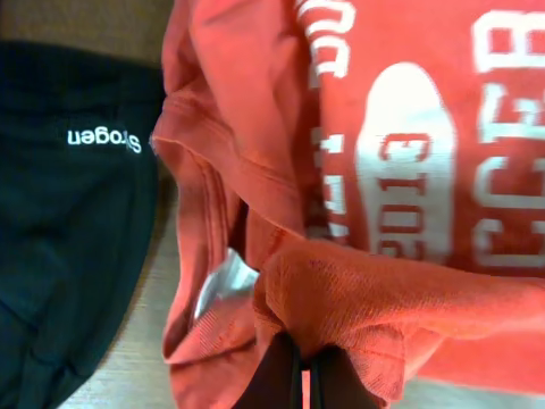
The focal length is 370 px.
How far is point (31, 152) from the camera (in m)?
0.194
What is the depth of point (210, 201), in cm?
18.5
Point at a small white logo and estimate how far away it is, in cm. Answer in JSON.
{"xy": [87, 136], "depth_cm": 19.6}
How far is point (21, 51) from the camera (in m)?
0.196
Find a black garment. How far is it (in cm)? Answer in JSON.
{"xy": [52, 107], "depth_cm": 19.4}
